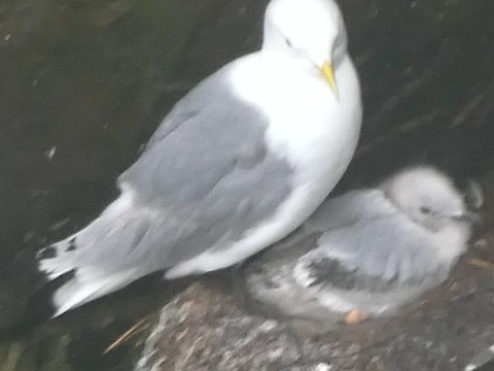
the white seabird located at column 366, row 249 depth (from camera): 1.071 meters
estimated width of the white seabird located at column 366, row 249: 0.109 meters
